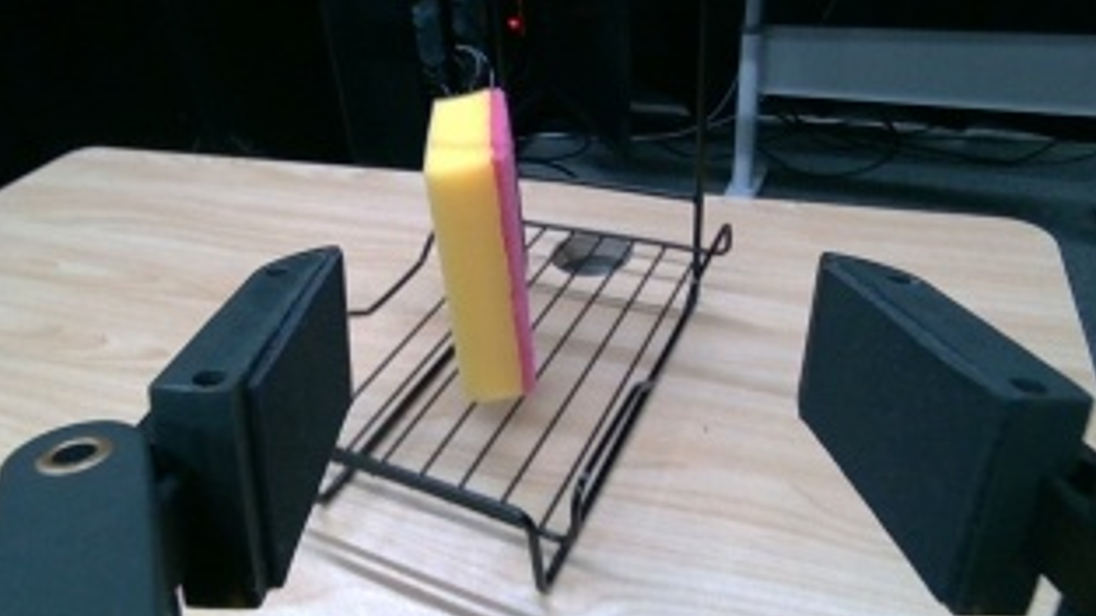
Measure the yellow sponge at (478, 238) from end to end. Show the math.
Physical span: about 12.5 cm
Endpoints: (461, 95), (499, 401)
Apparent span = sqrt((499 - 461)^2 + (401 - 95)^2) = 308 px
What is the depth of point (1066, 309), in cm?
37.4
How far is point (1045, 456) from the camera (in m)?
0.07
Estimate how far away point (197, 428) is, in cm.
6.7
